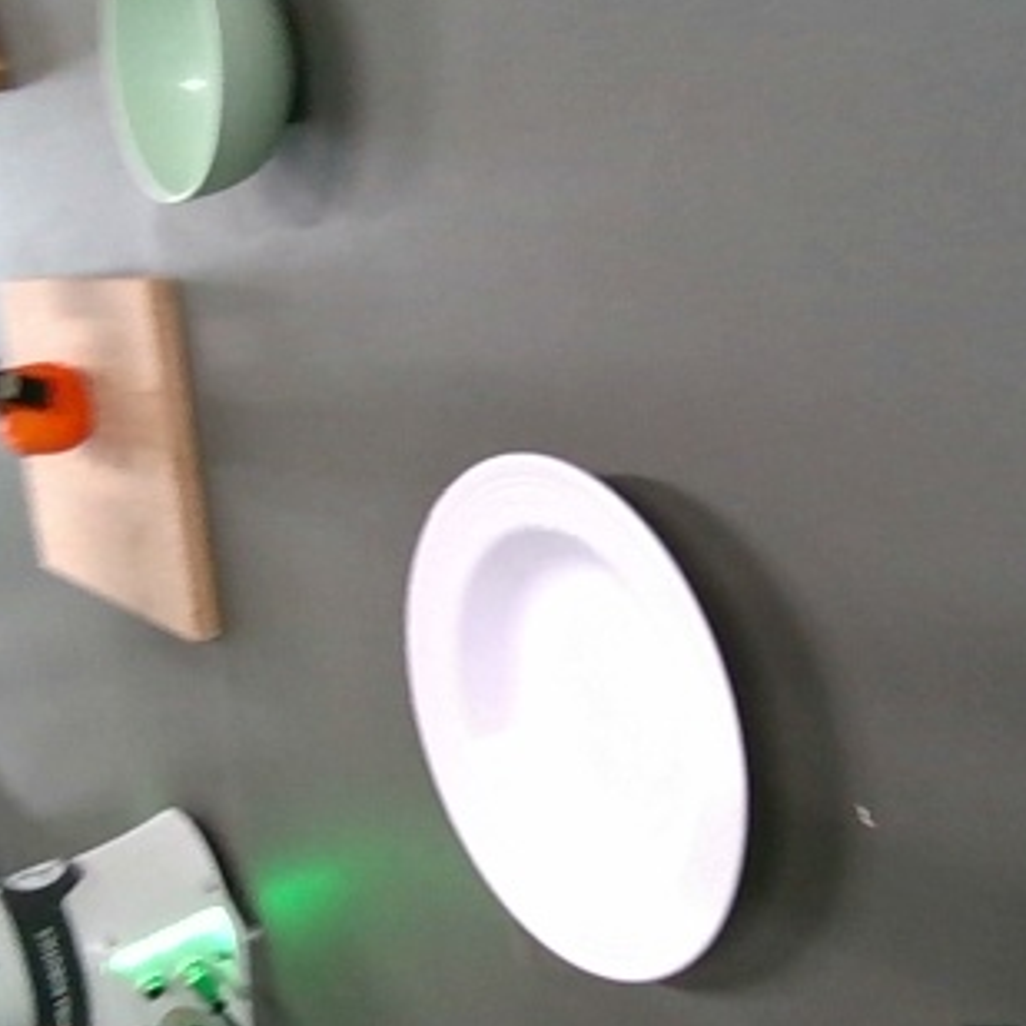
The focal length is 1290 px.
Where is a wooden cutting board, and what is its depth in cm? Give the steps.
Pixel: (117, 499)
Edges: (85, 281), (128, 610)
Size in pixels = √((128 − 85)² + (610 − 281)²) = 332 px
True size ≈ 24.0 cm
Distance from the camera = focal length × true size ÷ size in pixels = 1290 × 24.0 ÷ 332 = 93.3 cm
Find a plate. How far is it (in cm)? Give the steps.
Pixel: (569, 679)
Edges: (490, 459), (664, 979)
Size in pixels = √((664 − 490)² + (979 − 459)²) = 548 px
True size ≈ 21.8 cm
Distance from the camera = focal length × true size ÷ size in pixels = 1290 × 21.8 ÷ 548 = 51.3 cm
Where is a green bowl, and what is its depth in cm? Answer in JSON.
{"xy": [177, 18], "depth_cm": 66.5}
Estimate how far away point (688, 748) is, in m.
0.484
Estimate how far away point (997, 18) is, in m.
0.349
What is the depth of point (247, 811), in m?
0.903
